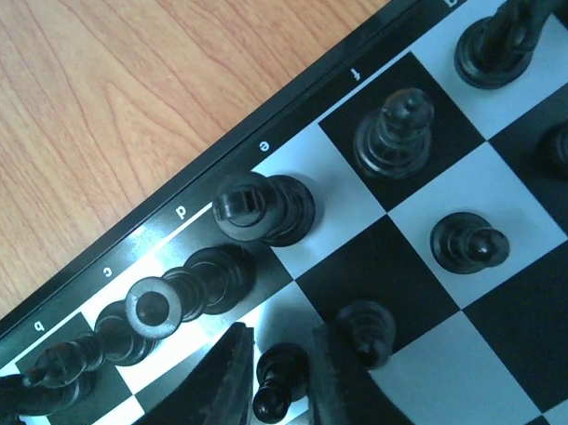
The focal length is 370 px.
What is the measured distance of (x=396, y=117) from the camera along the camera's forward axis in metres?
0.068

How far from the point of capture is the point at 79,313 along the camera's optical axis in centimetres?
11.5

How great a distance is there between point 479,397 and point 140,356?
9.3 centimetres

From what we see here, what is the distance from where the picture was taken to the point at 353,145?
100 mm

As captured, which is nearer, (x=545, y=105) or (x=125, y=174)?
(x=545, y=105)

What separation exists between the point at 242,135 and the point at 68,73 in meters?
0.082

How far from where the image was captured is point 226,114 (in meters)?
0.125

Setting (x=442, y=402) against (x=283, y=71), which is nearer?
(x=442, y=402)

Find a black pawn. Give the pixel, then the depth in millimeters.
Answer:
(282,383), 87 millimeters

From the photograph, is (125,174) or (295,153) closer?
(295,153)

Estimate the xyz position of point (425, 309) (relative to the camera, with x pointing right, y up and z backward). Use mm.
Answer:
(37, -26, -96)

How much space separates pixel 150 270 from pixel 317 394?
0.198 ft

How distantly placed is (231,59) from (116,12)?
1.96 inches

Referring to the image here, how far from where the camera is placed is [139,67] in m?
0.132

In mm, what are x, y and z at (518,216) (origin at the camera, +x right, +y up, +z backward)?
(60, -1, -92)

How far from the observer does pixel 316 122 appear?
0.103m

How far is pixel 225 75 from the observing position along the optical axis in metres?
0.126

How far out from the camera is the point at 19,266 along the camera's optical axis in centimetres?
13.9
